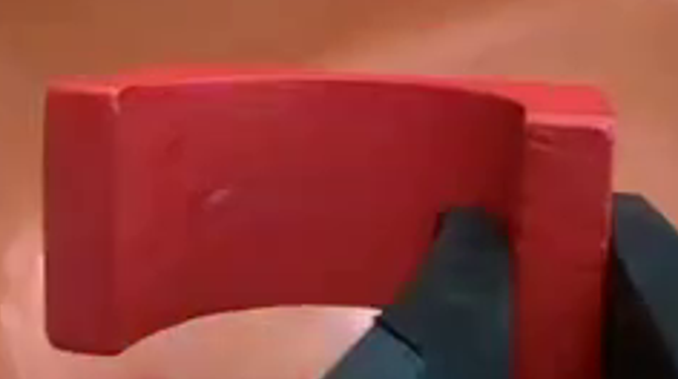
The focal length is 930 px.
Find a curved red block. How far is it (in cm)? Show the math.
Position in the image: (254, 188)
Edge pixels: (46, 211), (608, 246)
Size in pixels = √((608 − 46)² + (246 − 211)²) = 563 px
Actual size ≈ 5.9 cm
Depth = focal length × actual size / size in pixels = 930 × 5.9 / 563 = 9.7 cm
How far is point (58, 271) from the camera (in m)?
0.10
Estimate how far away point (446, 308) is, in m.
0.08
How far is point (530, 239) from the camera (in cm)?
8.6
